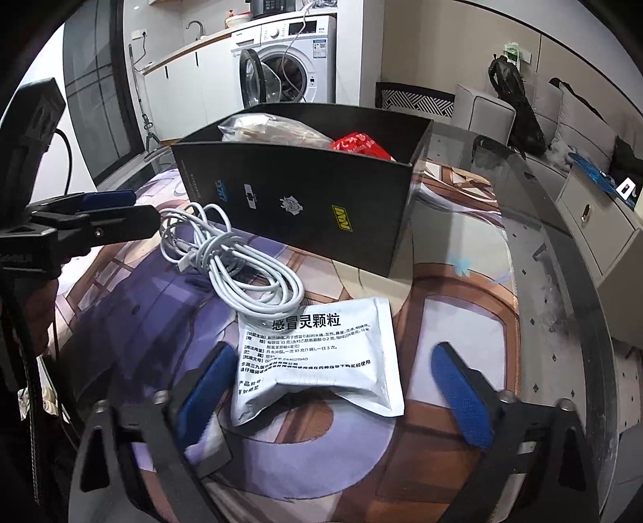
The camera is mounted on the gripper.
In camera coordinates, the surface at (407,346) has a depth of 12.0 centimetres.
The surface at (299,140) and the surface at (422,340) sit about 15.0 centimetres from each other.
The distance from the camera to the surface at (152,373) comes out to 10.5 centimetres.
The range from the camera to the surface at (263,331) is 11.8 centimetres.
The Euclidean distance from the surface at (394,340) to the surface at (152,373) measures 13.8 centimetres.
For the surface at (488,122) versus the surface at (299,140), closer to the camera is the surface at (299,140).
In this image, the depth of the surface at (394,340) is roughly 12.3 centimetres.
